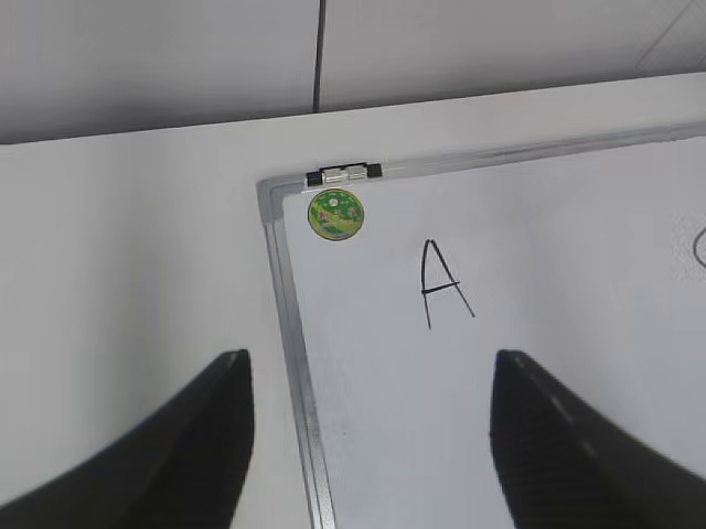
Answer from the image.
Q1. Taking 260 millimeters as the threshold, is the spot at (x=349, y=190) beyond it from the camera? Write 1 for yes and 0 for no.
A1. 1

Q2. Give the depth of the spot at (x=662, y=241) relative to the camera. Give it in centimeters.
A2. Looks like 57.3 centimeters.

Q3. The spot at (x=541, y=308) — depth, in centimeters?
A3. Maybe 53.3 centimeters.

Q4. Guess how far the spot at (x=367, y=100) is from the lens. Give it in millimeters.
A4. 657 millimeters from the camera.

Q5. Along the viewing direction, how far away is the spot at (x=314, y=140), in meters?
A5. The depth is 0.565 meters.

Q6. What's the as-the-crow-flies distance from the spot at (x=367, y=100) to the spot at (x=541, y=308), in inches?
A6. Straight line: 12.4 inches.

